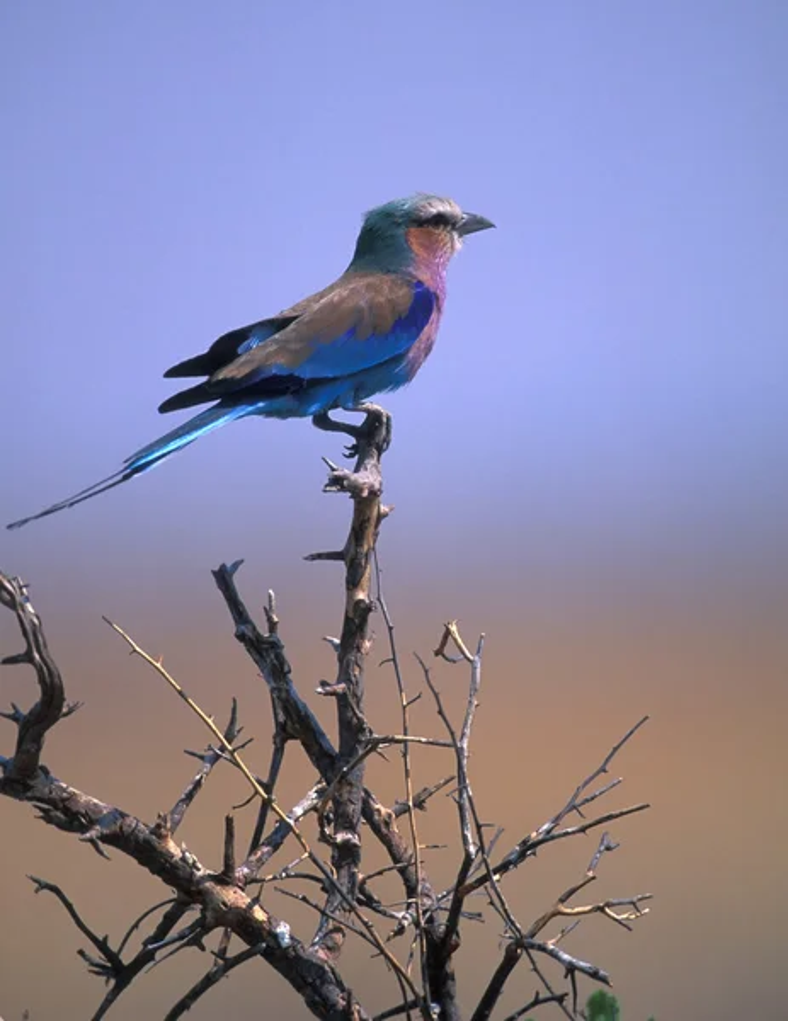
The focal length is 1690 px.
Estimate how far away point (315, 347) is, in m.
1.136
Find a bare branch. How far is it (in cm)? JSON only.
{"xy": [201, 775], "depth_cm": 86.9}
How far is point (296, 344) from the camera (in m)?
1.130
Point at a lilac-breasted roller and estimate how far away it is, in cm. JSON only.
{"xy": [322, 337], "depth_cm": 114.8}
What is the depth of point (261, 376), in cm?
108.4
